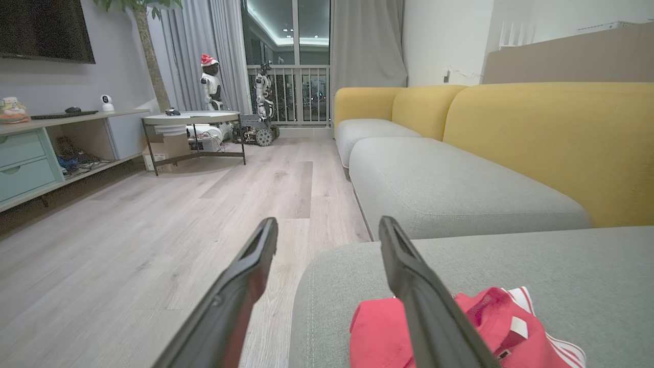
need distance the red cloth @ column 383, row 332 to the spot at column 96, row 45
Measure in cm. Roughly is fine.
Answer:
I get 288 centimeters.
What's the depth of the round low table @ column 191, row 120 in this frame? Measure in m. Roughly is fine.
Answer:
It's about 1.96 meters away.
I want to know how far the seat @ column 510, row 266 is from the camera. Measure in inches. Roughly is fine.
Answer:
I'd estimate 17 inches.
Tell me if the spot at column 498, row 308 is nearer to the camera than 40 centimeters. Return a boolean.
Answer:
True
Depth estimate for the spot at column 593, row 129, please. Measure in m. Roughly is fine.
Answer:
The depth is 0.71 meters.
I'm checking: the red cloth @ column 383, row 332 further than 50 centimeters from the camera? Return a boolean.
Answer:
False
